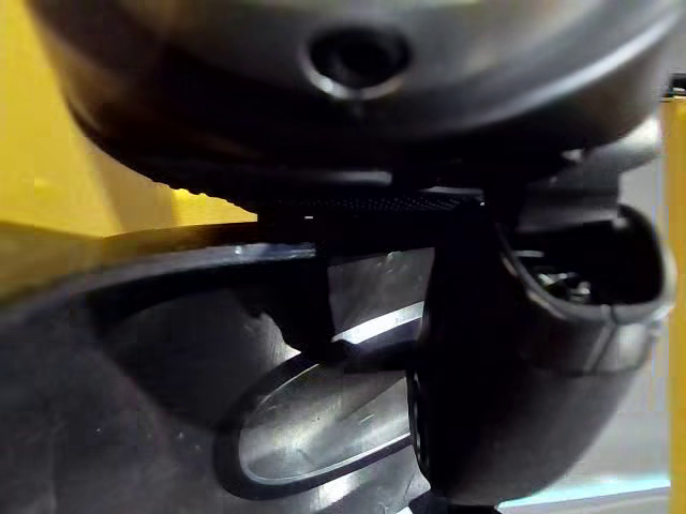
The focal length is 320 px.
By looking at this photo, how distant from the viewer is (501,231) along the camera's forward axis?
0.199 feet

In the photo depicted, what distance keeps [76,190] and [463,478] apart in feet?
0.548

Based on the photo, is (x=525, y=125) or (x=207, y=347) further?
(x=207, y=347)

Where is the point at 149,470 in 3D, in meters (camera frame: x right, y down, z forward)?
(-0.063, 0.059, 0.097)

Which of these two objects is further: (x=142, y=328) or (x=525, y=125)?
(x=142, y=328)

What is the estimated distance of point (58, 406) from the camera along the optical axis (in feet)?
0.248

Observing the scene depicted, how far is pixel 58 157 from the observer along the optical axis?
11.8 cm

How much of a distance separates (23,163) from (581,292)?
0.164 meters

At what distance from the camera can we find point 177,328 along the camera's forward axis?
83 millimetres

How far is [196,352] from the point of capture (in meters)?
0.089

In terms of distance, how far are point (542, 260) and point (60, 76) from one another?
3.58 inches

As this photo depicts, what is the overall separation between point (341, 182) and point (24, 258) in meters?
0.079

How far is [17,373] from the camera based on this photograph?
0.225ft

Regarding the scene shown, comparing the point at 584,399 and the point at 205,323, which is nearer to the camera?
the point at 584,399

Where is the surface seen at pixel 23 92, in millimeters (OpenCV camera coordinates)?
(-111, -61, 103)

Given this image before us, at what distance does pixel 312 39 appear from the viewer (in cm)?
4.3

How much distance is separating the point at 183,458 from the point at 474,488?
3.46 inches

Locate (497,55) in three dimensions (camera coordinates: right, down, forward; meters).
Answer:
(0.020, -0.031, 0.045)

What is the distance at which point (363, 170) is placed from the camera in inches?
2.39

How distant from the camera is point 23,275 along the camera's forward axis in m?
0.067

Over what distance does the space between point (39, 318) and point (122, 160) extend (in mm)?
39
